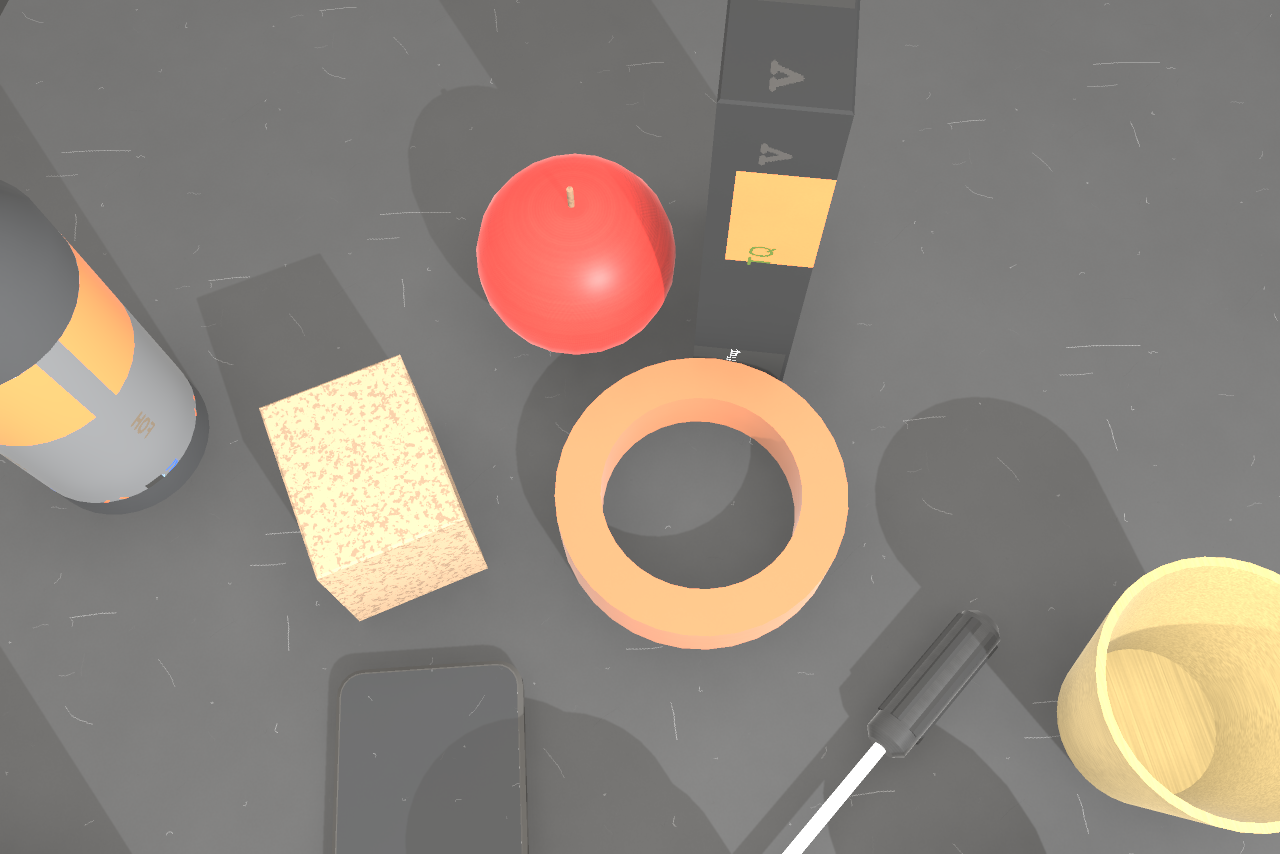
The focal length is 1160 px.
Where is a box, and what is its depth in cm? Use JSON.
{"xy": [773, 171], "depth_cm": 33.9}
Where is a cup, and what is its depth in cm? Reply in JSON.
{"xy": [1184, 696], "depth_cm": 42.8}
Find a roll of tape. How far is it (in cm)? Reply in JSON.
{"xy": [734, 408], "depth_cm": 45.5}
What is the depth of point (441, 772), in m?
0.415
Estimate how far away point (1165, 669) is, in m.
0.432
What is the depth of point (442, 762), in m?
0.416
